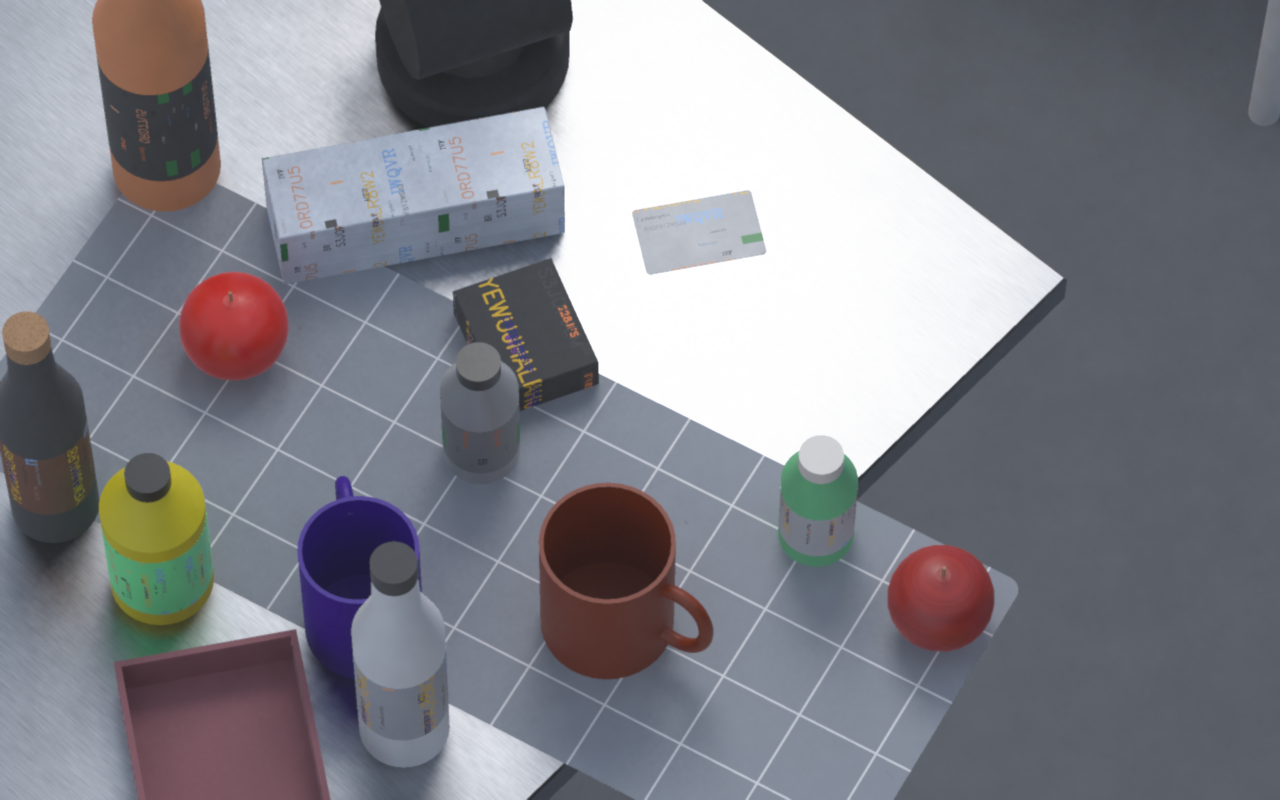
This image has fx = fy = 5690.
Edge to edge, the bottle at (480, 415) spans five centimetres.
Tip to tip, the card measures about eight centimetres.
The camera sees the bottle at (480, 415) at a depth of three hundred seventy-nine centimetres.
